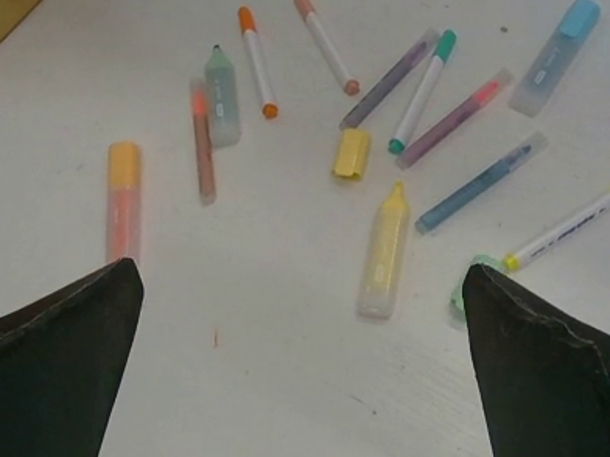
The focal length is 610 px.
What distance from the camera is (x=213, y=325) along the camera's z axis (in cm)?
44.1

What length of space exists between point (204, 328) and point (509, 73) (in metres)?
0.31

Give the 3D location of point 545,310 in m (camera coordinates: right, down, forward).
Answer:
(0.044, 0.015, 0.110)

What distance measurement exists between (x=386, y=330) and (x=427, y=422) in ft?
0.21

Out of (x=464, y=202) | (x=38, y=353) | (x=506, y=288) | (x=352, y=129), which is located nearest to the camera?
(x=38, y=353)

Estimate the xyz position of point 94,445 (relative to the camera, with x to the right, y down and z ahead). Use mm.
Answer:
(-43, 44, 126)

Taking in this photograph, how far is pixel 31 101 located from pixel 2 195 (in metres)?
0.10

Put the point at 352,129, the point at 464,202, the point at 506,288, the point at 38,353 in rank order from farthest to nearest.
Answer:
the point at 352,129 > the point at 464,202 > the point at 506,288 > the point at 38,353

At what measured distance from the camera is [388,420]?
394mm

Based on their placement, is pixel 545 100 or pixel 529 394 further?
pixel 545 100

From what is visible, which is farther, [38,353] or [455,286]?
[455,286]

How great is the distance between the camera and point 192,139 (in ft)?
1.68

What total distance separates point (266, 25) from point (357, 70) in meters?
0.10

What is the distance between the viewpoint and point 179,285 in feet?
1.51

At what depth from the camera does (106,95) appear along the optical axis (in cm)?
54.7

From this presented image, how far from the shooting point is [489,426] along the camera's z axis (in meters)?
0.13

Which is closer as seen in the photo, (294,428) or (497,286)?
(497,286)

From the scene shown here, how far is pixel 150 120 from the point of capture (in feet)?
1.73

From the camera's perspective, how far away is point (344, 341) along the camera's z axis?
1.378 feet

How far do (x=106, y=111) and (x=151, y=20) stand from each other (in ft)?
0.34

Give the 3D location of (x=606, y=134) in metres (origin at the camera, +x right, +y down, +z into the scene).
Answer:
(0.227, -0.071, 0.446)

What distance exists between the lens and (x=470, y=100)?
0.48 m

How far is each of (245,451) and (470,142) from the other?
10.88 inches
